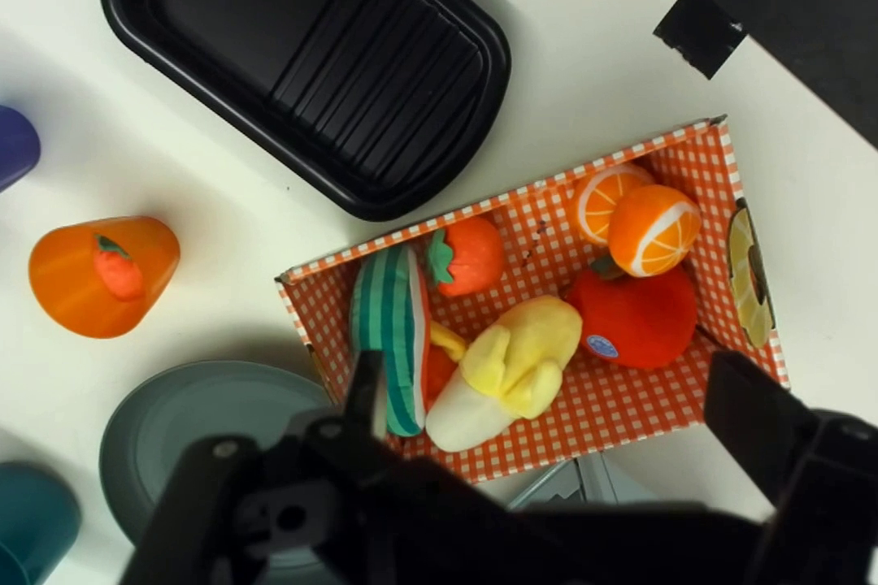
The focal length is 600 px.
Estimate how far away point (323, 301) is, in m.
0.391
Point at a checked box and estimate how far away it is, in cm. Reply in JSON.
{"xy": [614, 405], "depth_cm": 40.2}
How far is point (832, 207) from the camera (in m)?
0.416
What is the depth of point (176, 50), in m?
0.394
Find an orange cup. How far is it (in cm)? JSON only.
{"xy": [60, 267], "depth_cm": 41.1}
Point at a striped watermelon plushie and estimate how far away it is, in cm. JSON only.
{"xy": [386, 317], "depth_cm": 37.9}
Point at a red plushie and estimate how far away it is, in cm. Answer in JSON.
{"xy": [641, 322], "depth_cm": 36.7}
